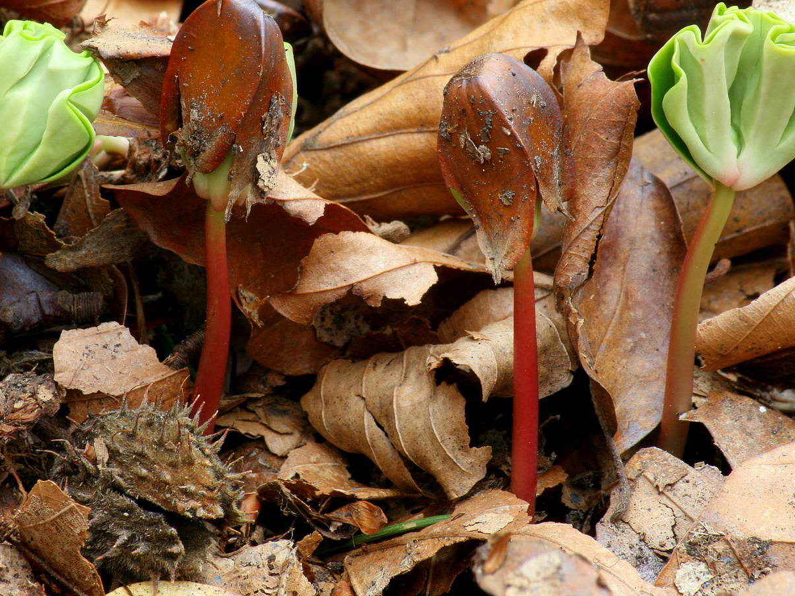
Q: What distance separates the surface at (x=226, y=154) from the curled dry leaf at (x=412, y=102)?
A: 29 mm
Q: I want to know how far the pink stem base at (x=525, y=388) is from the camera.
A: 92 mm
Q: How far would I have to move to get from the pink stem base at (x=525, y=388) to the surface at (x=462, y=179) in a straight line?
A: 18 mm
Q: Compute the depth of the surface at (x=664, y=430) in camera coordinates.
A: 96 mm
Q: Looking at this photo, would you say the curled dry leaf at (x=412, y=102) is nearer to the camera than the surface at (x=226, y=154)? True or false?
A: false
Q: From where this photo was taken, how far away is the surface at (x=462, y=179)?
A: 89 mm
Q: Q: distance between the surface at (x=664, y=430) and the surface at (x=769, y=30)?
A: 34 mm
